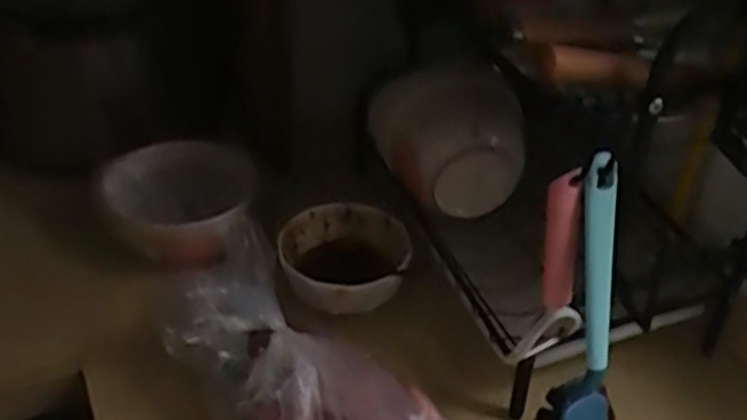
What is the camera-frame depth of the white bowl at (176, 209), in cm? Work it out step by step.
Edges: (96, 185), (258, 185)
Actual span parallel to the image plane ~ 16.8 cm
Span in the image = 258 - 96 = 162 px
Focal length ~ 810 px
Distance = focal length * actual span / span in the image = 810 * 16.8 / 162 = 84.0 cm
